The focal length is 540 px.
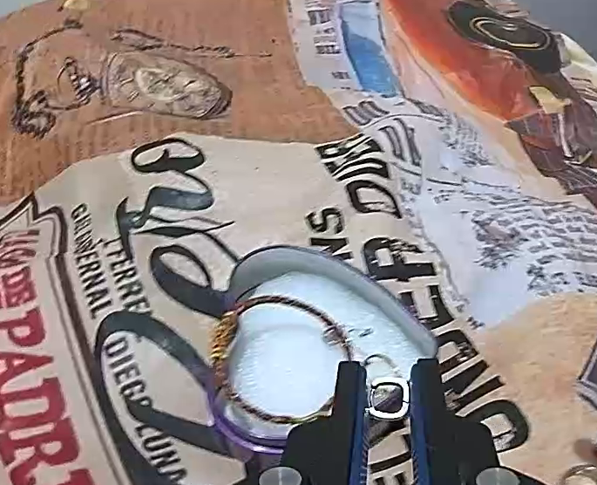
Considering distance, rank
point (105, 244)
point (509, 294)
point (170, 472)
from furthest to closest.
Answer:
1. point (105, 244)
2. point (509, 294)
3. point (170, 472)

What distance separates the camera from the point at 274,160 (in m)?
0.38

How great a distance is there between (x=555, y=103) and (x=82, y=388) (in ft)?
1.81

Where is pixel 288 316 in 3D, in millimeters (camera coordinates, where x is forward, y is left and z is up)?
(251, 5, -34)

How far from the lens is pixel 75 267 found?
0.27 meters

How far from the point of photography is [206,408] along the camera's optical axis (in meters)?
0.23

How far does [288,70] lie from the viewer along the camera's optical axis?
0.59m

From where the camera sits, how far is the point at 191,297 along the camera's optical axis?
27.1 centimetres

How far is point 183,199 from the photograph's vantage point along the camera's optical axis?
0.34 m

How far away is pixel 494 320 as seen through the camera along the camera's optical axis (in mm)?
260

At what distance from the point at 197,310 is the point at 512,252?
0.592 feet

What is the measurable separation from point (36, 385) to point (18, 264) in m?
0.08

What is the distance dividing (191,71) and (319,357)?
0.40 m

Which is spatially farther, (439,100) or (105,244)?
(439,100)

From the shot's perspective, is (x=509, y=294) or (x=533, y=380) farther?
(x=509, y=294)

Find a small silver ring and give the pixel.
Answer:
(389, 399)

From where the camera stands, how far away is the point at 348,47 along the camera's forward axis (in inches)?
24.96

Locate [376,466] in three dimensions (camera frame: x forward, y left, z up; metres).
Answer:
(0.218, -0.031, -0.098)
